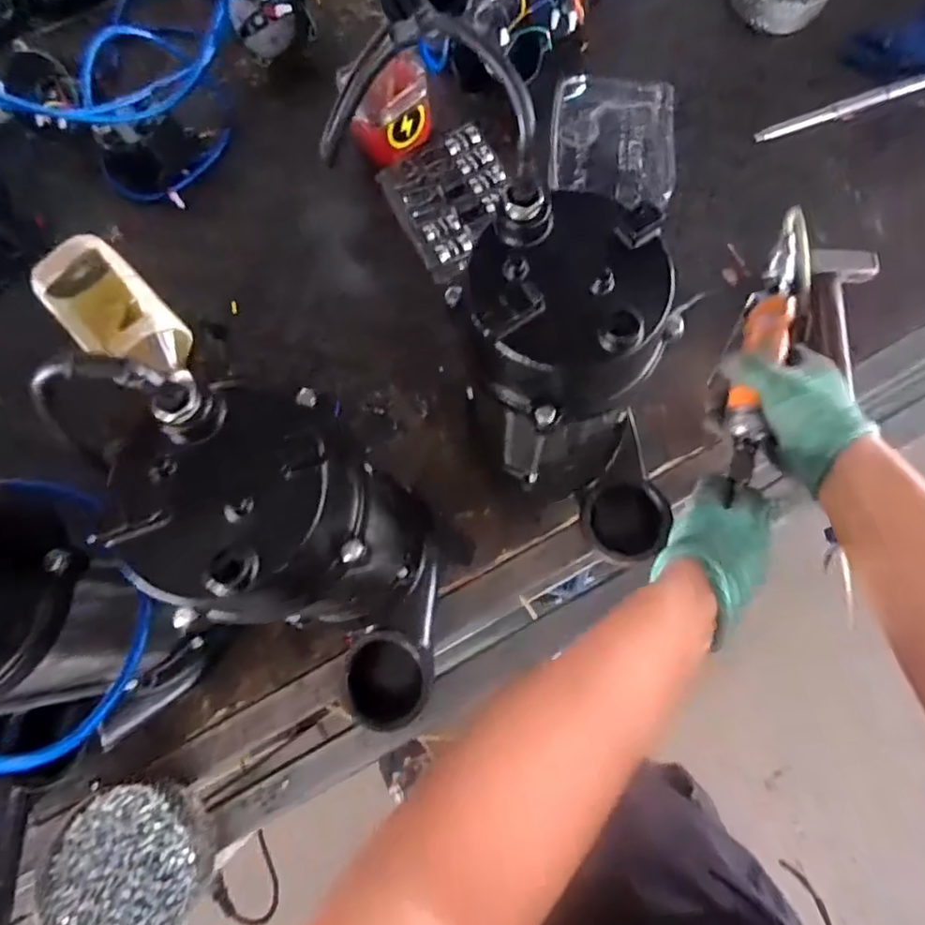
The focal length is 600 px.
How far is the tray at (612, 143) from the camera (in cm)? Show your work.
Edges: (626, 79), (626, 207)
True span ≈ 15.5 cm
Apparent span = 207 − 79 = 128 px
Depth = focal length × true span / apparent span = 600 × 15.5 / 128 = 72.7 cm
